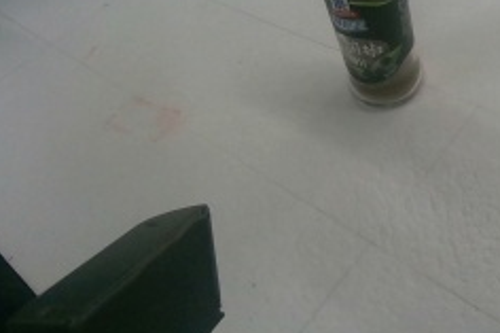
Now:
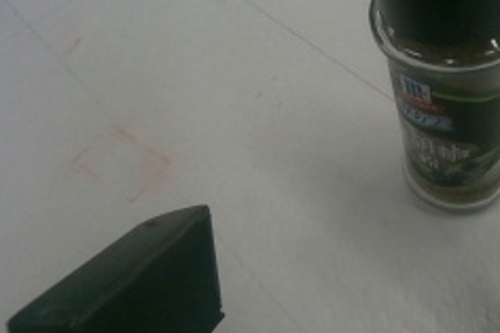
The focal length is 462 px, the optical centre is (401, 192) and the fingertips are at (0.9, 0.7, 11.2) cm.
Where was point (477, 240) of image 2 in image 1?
[403, 121]
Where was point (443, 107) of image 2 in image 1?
[358, 11]
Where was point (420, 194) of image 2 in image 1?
[361, 98]
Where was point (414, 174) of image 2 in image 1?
[354, 83]
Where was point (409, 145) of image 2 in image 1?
[346, 57]
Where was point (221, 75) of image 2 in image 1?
[209, 54]
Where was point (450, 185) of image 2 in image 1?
[377, 81]
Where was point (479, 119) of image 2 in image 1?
[383, 20]
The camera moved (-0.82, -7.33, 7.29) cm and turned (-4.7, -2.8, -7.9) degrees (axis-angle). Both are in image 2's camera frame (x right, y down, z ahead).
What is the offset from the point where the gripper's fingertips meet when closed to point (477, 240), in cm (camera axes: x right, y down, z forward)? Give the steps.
In image 1: (403, 121)
Lens distortion: small
With the camera's turn undone = (403, 121) rotated by (4.7, 2.8, 7.9) degrees = (438, 84)
Shift in y = 84 - 240 = -156 px
Pixels from centre = 84 - 192 = -108 px
Depth = (focal length * move down - pixels from centre * move ahead) / shift = (462 * (-7.33) - (-108) * 7.29) / (-156) = (-3386.46 - (-787.32)) / (-156) = -2599.14 / (-156) = 16.7 cm
Right of the camera = (x - centre x) * depth / focal length = (477 - 401) * 16.7 / 462 = 2.7 cm
Down from the camera = (y - centre y) * depth / focal length = (240 - 192) * 16.7 / 462 = 1.7 cm
From the fingertips = (right, down, depth) - fingertips = (2.7, 1.7, 16.7) - (0.9, 0.7, 11.2) = (1.8, 1.0, 5.5) cm
Between the fingers? no
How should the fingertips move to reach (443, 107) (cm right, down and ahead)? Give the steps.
In image 1: (358, 11)
Lens distortion: small
With the camera's turn undone = (358, 11) rotated by (4.7, 2.8, 7.9) degrees = (408, -37)
Shift in y = -37 - 107 = -144 px
Pixels from centre = -37 - 192 = -229 px
Depth = (focal length * move down - pixels from centre * move ahead) / shift = (462 * (-7.33) - (-229) * 7.29) / (-144) = (-3386.46 - (-1669.41)) / (-144) = -1717.05 / (-144) = 11.9 cm
Right of the camera = (x - centre x) * depth / focal length = (443 - 401) * 11.9 / 462 = 1.1 cm
Down from the camera = (y - centre y) * depth / focal length = (107 - 192) * 11.9 / 462 = -2.2 cm
From the fingertips = (right, down, depth) - fingertips = (1.1, -2.2, 11.9) - (0.9, 0.7, 11.2) = (0.2, -2.9, 0.7) cm
Between the fingers? no
